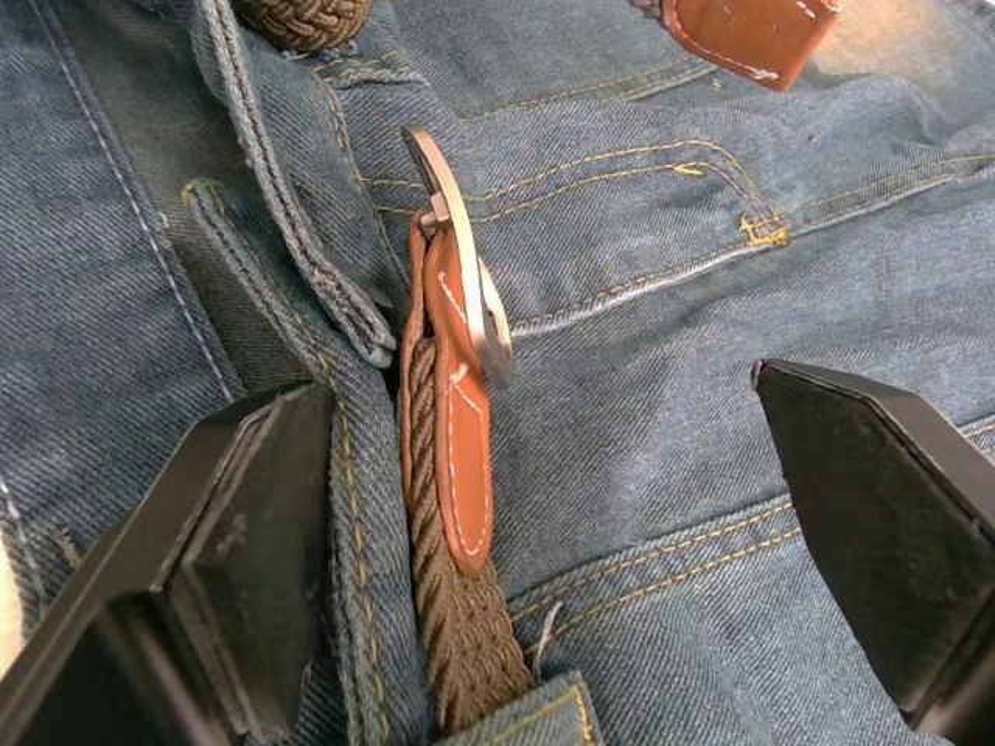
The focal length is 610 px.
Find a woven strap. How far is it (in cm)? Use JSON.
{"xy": [296, 24], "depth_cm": 13.2}
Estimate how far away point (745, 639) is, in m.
0.113
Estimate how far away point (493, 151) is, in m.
0.149
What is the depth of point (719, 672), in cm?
10.7
